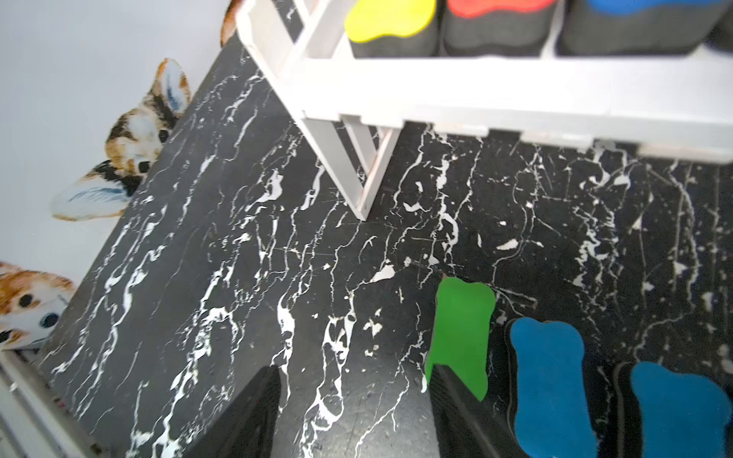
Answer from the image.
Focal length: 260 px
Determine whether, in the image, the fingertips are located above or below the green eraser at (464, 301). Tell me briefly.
The fingertips appear below the green eraser at (464, 301) in the image.

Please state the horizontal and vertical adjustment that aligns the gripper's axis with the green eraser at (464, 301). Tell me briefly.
Shift 7.1 cm right and 3.4 cm down.

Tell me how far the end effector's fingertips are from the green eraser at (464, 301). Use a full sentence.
From the end effector fingertips to the green eraser at (464, 301) it is 11.3 cm.

